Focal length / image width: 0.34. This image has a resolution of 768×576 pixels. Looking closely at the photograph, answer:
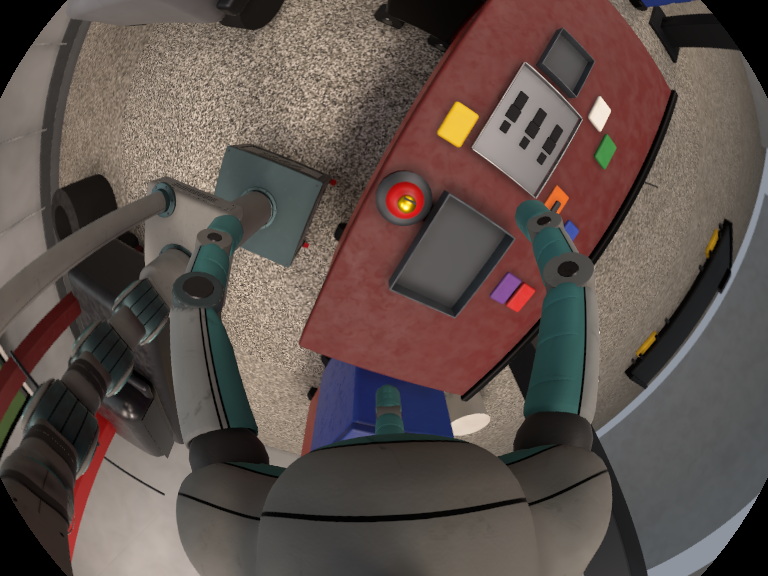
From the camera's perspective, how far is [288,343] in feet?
6.227

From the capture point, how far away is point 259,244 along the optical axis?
114.9 centimetres

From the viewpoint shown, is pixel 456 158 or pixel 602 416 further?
pixel 602 416

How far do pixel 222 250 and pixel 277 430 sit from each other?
3.421 m

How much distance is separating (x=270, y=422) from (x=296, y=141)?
115.67 inches

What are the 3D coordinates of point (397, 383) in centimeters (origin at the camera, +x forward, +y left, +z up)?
(114.0, -6.3, -44.2)

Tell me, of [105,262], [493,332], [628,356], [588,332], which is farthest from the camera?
[628,356]

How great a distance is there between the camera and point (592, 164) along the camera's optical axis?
1.551 feet

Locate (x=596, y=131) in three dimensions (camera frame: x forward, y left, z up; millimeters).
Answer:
(423, -557, 410)

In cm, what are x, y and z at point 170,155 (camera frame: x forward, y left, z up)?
(108.4, 135.3, 84.0)

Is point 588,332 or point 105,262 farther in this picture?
point 105,262

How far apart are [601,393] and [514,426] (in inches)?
65.38

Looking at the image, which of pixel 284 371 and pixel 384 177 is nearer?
pixel 384 177

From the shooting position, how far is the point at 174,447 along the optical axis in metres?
2.172

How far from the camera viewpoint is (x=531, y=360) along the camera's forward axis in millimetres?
1331

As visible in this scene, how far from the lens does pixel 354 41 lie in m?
0.877

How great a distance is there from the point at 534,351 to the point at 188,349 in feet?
5.380

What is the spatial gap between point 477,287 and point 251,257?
1.414 meters

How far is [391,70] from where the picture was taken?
978mm

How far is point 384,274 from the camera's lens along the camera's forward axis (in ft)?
2.084

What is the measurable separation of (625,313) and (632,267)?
0.629m

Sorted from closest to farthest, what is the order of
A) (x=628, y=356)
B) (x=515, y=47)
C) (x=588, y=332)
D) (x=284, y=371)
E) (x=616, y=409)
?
(x=588, y=332)
(x=515, y=47)
(x=284, y=371)
(x=628, y=356)
(x=616, y=409)

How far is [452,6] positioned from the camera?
0.498m
